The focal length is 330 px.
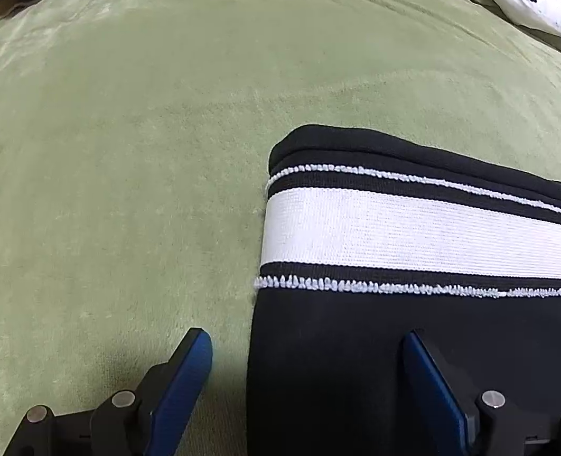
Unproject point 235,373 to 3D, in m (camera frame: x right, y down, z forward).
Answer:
(-0.017, 0.053, 0.109)

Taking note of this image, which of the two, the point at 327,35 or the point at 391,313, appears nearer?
the point at 391,313

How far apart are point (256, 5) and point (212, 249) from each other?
28.7 centimetres

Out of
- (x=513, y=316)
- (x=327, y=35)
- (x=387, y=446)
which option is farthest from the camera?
(x=327, y=35)

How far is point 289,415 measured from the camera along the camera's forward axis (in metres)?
0.10

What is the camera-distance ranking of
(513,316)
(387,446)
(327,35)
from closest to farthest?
1. (387,446)
2. (513,316)
3. (327,35)

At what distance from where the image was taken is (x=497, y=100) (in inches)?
8.76

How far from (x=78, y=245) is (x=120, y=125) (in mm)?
83

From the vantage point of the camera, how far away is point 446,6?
356 millimetres

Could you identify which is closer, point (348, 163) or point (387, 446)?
point (387, 446)

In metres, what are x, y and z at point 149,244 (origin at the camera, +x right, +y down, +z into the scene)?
(-0.058, 0.007, 0.135)

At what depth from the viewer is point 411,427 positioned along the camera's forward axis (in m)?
0.09

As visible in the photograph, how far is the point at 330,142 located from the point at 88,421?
134 millimetres

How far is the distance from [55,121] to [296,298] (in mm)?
208

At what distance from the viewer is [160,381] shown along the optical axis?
0.08 m

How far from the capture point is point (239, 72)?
0.21 m

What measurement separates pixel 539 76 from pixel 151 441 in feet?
1.60

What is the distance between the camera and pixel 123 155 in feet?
0.54

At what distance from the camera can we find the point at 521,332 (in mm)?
111

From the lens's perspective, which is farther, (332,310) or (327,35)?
(327,35)

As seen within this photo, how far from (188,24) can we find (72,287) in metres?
0.26

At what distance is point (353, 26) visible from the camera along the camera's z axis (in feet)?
0.87

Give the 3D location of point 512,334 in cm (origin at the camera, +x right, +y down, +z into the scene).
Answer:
(10.2, 4.5, 11.1)
